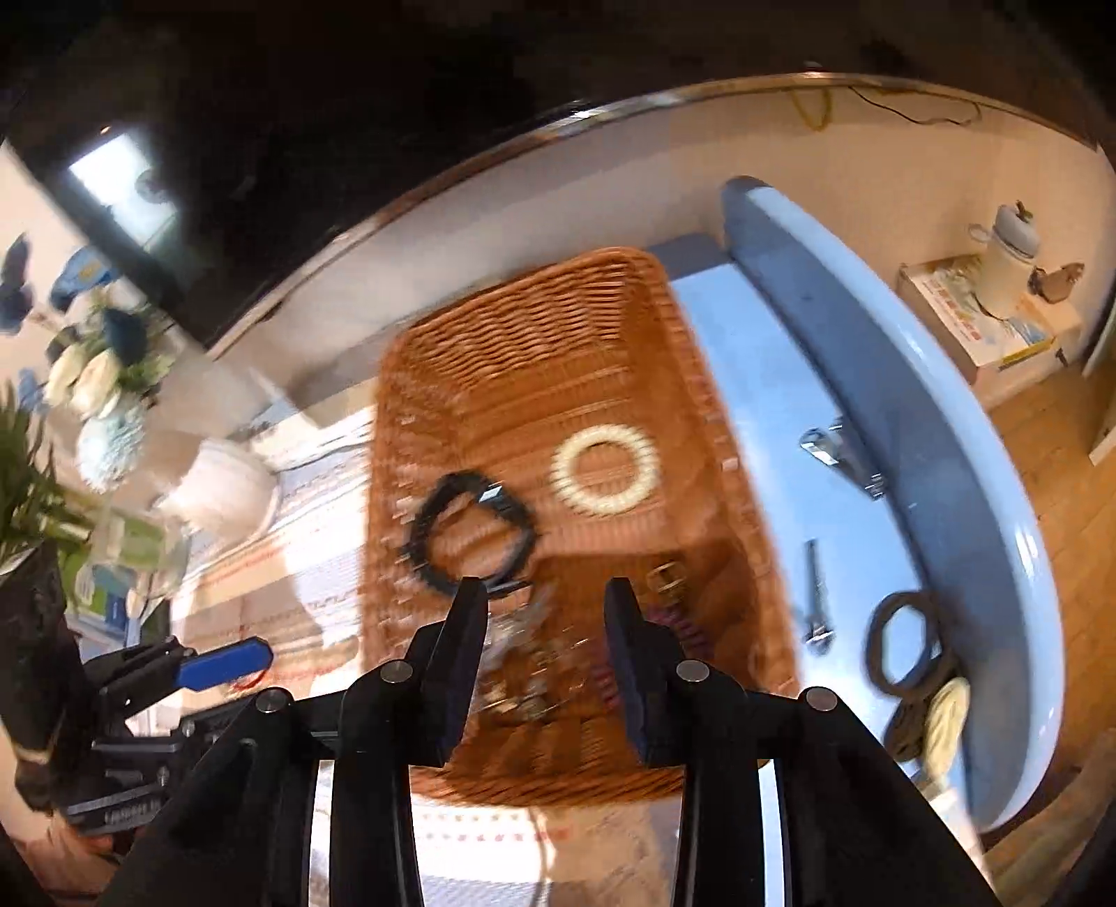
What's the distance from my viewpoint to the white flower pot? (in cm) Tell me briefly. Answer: Roughly 31.4 centimeters from the viewpoint.
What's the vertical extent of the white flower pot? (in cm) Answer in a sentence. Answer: I'd say 9.9 centimeters.
